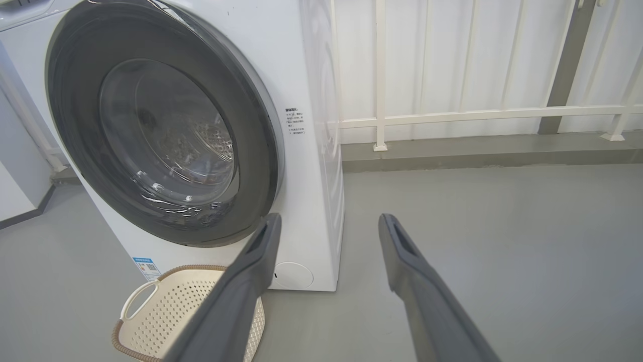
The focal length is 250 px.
Prompt: Does the cream basket at [176, 311] appear deeper in the image than point [582, 144]? Yes or no?
Response: No

Prompt: closer one? the low kerb at [477, 150] / the white washing machine at [316, 100]
Answer in a sentence.
Response: Pretty sure it's the white washing machine.

Prompt: Estimate how far the white railing at [477, 113] lies from point [76, 236] in the physical scene. Tell me briefly.
Response: Looks like 186.0 centimeters.

Prompt: The white railing at [477, 113] is how far from the camera? Answer in a sentence.
Response: It's 110.8 centimeters away.

